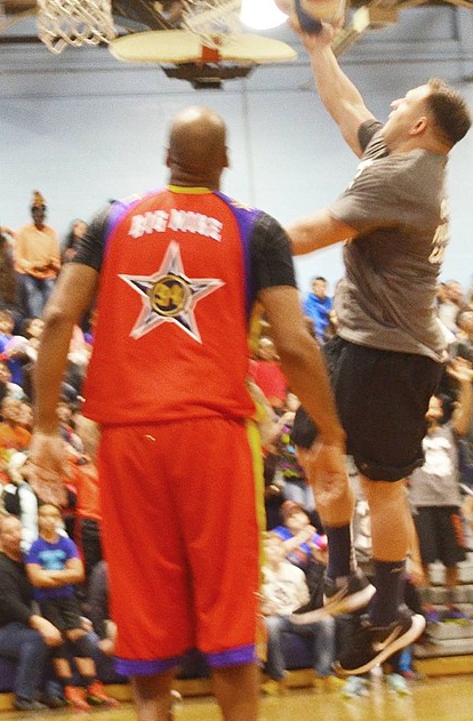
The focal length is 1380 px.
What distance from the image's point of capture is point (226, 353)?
14.8ft

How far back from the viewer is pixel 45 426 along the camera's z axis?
14.8 feet

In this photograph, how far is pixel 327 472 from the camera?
4713mm

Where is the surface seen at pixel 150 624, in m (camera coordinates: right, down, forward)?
(-0.28, 0.85, 4.45)

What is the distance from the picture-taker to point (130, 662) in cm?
448

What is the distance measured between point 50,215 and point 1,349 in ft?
15.5

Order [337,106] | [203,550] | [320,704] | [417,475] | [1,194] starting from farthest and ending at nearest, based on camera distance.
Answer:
[1,194]
[417,475]
[320,704]
[337,106]
[203,550]

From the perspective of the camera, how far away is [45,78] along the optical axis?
19040 millimetres

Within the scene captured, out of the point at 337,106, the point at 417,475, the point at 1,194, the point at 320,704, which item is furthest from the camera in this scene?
the point at 1,194

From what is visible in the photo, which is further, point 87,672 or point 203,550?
point 87,672

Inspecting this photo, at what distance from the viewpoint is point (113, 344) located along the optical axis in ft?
14.8

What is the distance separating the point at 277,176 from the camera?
777 inches

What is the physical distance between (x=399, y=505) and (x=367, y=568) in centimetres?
521

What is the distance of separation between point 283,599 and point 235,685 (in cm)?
677

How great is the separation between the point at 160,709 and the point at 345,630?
6.89m

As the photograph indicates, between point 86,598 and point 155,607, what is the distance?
691 cm

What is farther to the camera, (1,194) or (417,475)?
(1,194)

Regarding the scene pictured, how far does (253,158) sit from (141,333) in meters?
15.4

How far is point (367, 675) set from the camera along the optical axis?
10.9 meters

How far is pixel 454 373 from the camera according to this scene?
13681 millimetres

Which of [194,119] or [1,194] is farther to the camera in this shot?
[1,194]

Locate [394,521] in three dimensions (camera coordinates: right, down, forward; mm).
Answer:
(625, 636, 5445)

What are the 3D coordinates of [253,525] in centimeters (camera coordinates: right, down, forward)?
(5, 54, 449)
